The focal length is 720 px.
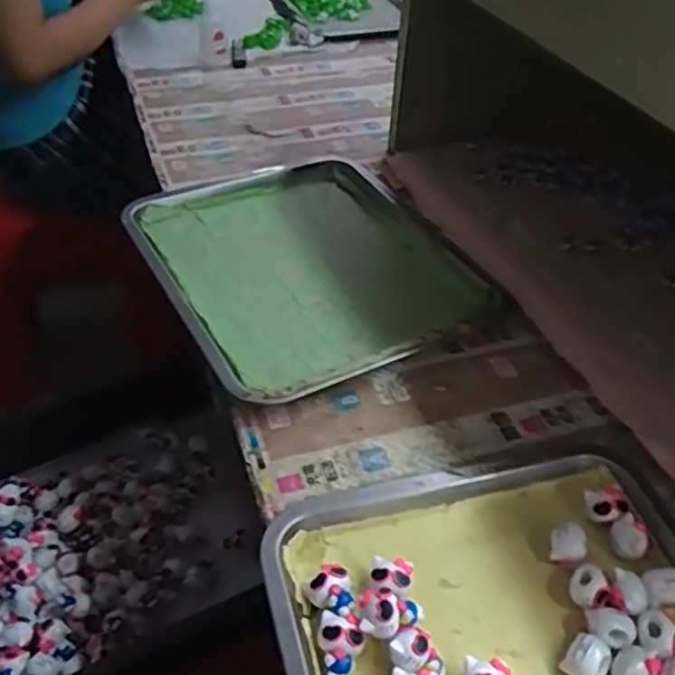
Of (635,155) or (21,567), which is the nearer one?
(21,567)

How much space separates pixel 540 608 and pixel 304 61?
85.5 centimetres

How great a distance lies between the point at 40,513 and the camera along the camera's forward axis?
0.703m

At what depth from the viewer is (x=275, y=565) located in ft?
1.363

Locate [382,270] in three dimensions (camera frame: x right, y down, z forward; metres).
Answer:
(0.040, -0.060, 0.640)

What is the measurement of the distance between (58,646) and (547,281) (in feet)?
1.689

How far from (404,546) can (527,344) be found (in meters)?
0.223

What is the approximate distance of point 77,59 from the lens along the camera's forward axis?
1126 mm

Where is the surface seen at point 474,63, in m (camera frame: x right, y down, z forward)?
(0.149, -0.298, 0.784)

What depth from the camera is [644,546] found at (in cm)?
43.6

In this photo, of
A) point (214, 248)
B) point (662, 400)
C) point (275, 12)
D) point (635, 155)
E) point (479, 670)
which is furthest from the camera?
point (275, 12)

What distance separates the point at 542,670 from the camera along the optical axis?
394mm

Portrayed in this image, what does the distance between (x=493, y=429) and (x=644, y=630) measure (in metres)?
0.166

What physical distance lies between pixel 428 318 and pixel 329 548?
0.229 m

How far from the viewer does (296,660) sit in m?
0.376

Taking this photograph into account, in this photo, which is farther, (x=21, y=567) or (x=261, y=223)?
(x=261, y=223)

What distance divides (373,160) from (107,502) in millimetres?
478

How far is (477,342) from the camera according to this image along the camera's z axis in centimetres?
58.9

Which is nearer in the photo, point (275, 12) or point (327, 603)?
point (327, 603)

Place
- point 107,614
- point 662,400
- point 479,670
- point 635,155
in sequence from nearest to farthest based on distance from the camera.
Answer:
point 479,670 < point 662,400 < point 107,614 < point 635,155

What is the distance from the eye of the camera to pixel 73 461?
75.6 centimetres

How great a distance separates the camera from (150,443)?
762mm

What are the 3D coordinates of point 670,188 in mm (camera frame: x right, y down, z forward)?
(342, -152, 738)
